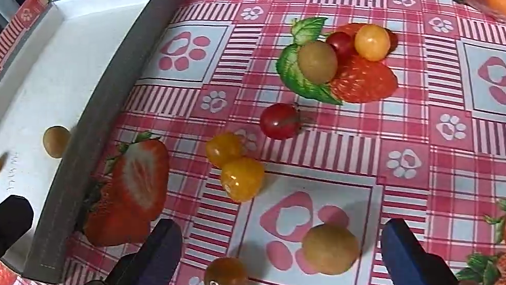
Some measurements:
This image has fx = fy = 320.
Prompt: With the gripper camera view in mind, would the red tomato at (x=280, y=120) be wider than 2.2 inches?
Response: No.

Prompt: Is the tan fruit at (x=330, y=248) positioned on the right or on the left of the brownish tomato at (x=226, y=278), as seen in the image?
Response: Right.

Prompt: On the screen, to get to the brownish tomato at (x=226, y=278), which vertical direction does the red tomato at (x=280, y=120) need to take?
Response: Down.

